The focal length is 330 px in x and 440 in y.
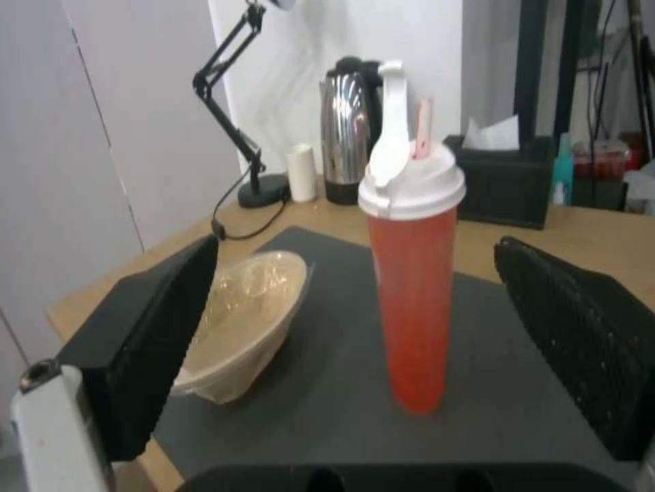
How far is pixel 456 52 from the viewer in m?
0.656

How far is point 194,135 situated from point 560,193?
1.137m

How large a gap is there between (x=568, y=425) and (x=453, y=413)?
0.330ft

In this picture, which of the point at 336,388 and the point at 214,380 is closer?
the point at 214,380

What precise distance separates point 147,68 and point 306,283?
968 millimetres

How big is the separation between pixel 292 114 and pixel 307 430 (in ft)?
2.644

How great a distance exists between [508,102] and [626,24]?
184.7 cm

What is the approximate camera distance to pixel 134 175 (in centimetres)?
110.8

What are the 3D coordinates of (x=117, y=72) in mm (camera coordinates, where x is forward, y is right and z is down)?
(1020, -657, -403)

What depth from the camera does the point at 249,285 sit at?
0.470 meters

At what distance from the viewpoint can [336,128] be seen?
72.9 cm

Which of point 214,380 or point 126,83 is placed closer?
point 214,380

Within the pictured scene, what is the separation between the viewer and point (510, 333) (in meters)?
0.399

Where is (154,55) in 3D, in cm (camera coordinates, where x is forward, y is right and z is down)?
(106.1, -56.3, -46.0)

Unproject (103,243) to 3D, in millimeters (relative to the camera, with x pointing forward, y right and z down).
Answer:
(1092, -750, -3)

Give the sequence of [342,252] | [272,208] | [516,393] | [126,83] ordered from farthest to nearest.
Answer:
1. [126,83]
2. [272,208]
3. [342,252]
4. [516,393]

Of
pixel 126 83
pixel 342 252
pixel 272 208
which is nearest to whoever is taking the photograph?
pixel 342 252

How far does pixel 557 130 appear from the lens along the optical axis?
1.140 meters

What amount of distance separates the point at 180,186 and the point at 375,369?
1.036 metres

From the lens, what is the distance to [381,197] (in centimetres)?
25.5

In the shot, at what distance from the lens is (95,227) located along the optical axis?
3.514ft

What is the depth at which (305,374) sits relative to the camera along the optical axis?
0.398 meters
